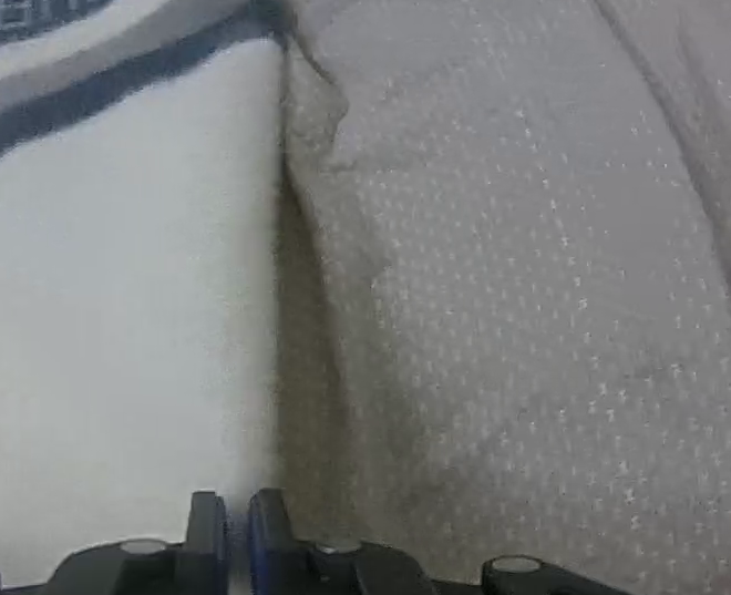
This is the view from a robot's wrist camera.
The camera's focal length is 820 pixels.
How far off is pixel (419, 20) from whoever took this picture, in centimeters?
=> roughly 28.9 centimeters
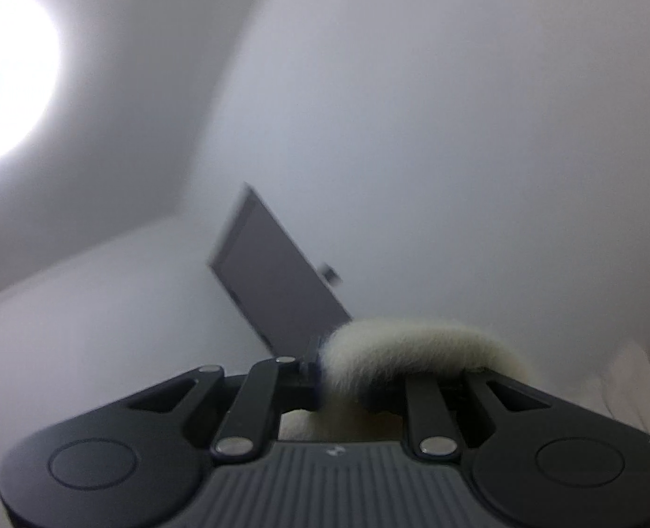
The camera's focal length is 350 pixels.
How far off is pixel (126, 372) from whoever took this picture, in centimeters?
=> roughly 198.5 centimeters
